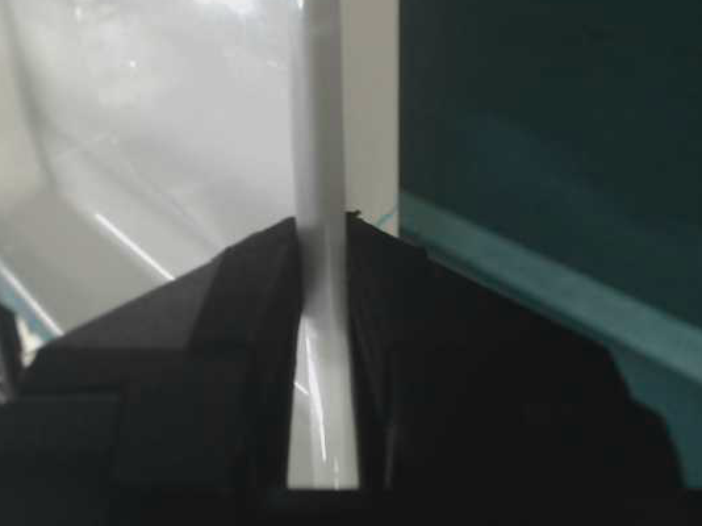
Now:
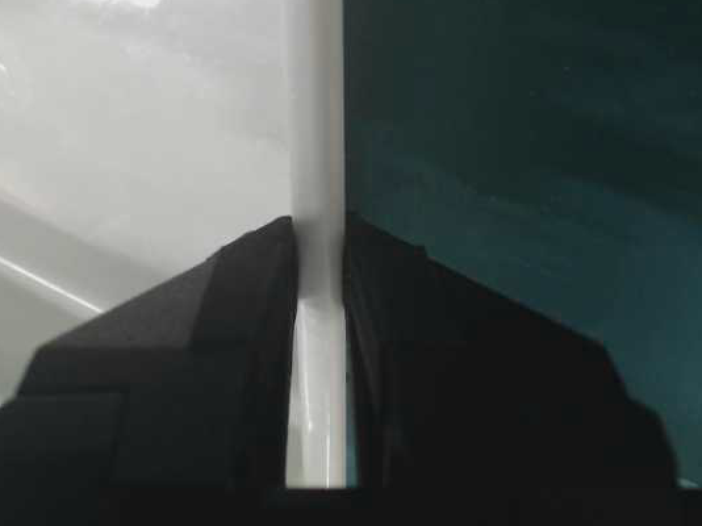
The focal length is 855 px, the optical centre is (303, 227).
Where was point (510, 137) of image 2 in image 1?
out of view
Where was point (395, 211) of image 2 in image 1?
[541, 67]
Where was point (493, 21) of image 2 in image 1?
out of view
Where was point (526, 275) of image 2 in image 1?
[675, 140]
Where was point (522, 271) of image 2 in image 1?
[671, 135]
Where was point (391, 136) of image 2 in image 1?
out of view
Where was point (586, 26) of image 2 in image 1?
out of view
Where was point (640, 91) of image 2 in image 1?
out of view
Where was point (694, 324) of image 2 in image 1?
out of view
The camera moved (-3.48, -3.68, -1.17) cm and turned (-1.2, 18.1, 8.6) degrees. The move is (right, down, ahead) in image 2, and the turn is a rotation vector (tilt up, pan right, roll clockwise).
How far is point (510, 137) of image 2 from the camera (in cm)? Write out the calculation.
In image 1: out of view, so can't triangulate
Depth: about 17.3 cm
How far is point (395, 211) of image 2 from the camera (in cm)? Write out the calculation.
In image 1: (541, 67)
Lens distortion: small
With the camera's turn undone = (541, 67) rotated by (1.2, -18.1, -8.6) degrees = (239, 41)
Shift in y = 41 - 211 = -170 px
Pixels from centre = 41 - 227 = -186 px
Depth = (focal length * move down - pixels from centre * move ahead) / shift = (855 * (-3.68) - (-186) * (-1.17)) / (-170) = (-3146.4 - 217.62) / (-170) = -3364.02 / (-170) = 19.8 cm
